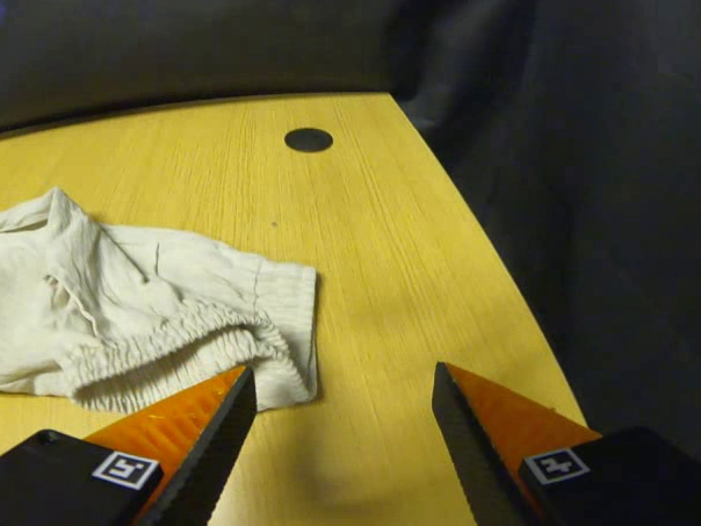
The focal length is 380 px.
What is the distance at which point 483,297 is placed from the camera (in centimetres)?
26.3

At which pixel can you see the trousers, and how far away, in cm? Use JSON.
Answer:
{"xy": [63, 307], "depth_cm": 18.1}

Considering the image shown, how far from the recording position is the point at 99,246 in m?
0.217

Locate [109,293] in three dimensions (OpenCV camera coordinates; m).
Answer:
(-0.152, 0.026, 0.201)

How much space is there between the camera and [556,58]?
33.9 cm

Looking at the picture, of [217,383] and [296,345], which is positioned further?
[296,345]

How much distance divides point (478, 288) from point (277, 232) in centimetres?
16.1

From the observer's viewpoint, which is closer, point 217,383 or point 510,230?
point 217,383

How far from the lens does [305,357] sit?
20.8cm

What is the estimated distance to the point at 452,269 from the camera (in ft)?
0.916

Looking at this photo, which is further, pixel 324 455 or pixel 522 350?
pixel 522 350

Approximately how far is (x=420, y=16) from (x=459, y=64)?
94 mm

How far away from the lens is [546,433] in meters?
0.091

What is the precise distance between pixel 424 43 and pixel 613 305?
1.386 ft

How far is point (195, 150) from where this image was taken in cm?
34.3

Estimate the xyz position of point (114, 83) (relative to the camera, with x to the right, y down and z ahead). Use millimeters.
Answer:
(-272, -224, 316)

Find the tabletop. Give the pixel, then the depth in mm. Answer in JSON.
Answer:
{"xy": [306, 138], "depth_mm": 364}

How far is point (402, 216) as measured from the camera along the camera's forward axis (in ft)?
1.019

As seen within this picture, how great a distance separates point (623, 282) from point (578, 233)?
9.1 centimetres
